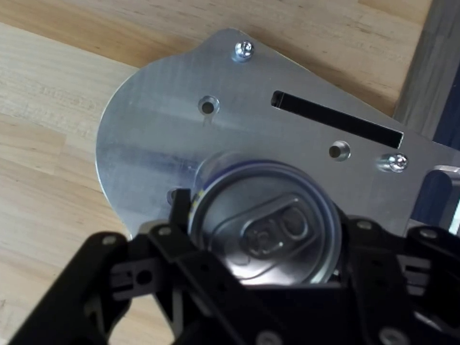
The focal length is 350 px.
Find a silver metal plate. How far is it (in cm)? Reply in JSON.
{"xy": [158, 137], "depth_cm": 25.1}
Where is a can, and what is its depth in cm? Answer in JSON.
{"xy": [265, 222], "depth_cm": 14.1}
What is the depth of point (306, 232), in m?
0.14
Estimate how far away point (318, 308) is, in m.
0.09
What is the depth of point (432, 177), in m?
0.26
